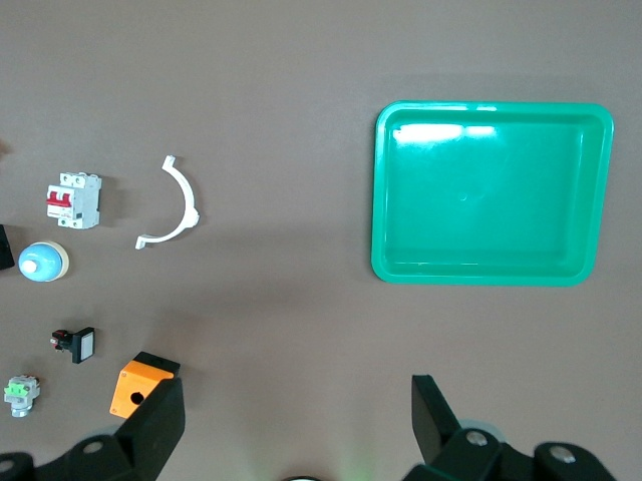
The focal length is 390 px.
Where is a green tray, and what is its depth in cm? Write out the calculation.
Location: (493, 190)
Edge pixels: (373, 191), (604, 195)
Size in pixels = sqrt((604 - 373)**2 + (195 - 191)**2) = 231 px
Actual size ~ 33.3 cm
Distance from the camera = focal length * actual size / size in pixels = 390 * 33.3 / 231 = 56.2 cm
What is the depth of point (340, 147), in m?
0.578
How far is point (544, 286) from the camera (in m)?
0.609
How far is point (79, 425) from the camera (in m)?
0.680
